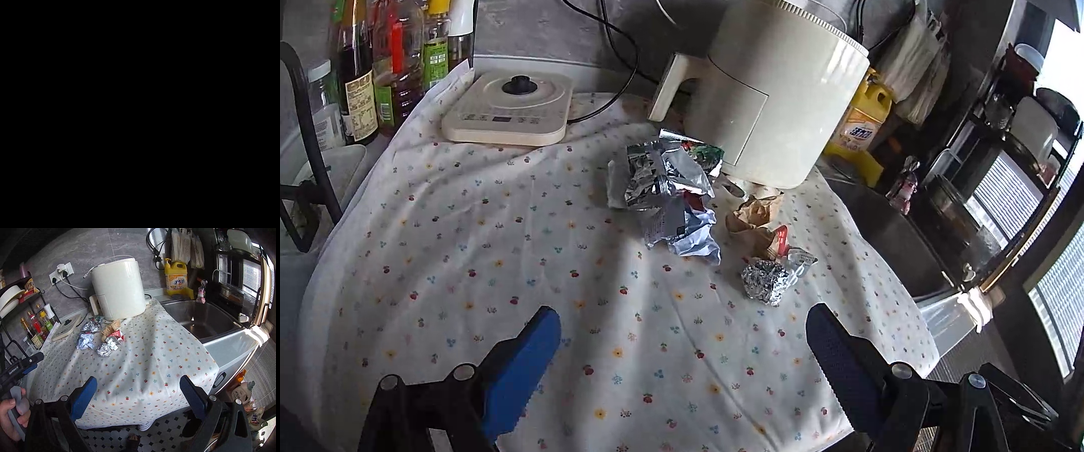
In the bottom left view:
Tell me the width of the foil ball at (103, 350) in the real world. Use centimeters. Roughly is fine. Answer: 4 cm
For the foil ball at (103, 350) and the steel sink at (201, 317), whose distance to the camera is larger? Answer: the steel sink
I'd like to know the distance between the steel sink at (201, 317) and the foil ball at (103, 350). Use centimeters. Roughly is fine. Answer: 57 cm
